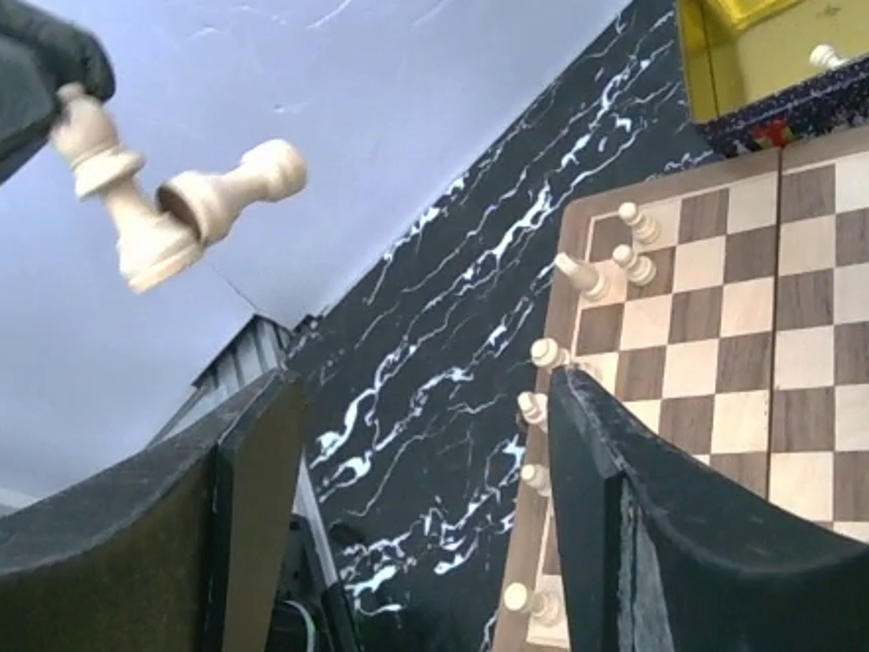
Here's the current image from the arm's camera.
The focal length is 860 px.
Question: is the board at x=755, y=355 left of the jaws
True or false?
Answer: False.

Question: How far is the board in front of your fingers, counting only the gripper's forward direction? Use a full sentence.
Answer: Counting only the direction the gripper points, the board is ahead of the jaw tips by 15.7 centimetres.

